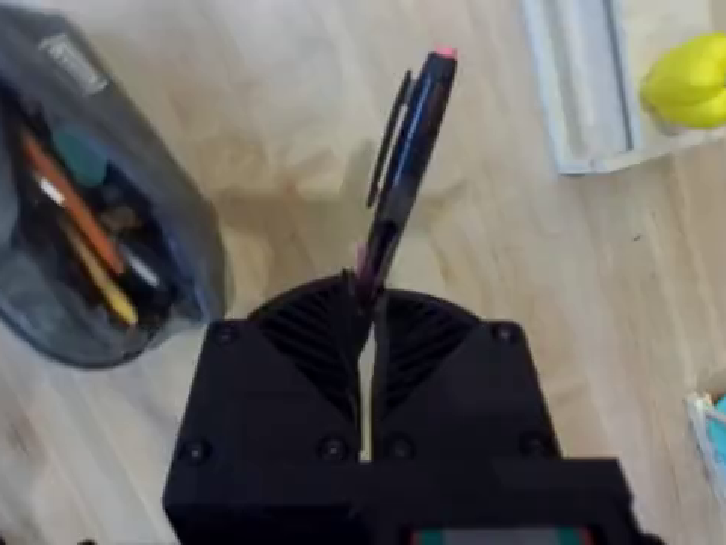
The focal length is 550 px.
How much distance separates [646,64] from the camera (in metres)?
0.406

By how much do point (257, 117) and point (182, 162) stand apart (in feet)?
0.206

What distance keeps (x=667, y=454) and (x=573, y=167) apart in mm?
298

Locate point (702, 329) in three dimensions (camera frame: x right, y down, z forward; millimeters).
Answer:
(314, 52, 513)

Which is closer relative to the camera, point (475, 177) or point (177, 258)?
point (177, 258)

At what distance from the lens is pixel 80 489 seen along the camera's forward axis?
1.345 feet

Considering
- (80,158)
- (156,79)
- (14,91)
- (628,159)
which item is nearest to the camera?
(14,91)

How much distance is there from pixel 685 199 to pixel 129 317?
0.463 meters

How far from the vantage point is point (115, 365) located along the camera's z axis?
14.08 inches

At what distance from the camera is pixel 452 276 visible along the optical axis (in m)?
0.446

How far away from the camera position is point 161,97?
38.3 cm

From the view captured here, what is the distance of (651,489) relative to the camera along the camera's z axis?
531 millimetres

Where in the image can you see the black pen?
[400, 159]

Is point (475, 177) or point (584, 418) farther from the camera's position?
point (584, 418)

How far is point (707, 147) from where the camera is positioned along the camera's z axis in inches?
18.99

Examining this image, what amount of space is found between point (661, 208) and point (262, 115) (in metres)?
0.347

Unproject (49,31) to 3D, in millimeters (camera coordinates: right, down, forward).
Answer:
(-189, -145, 330)

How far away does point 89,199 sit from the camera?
1.165 feet
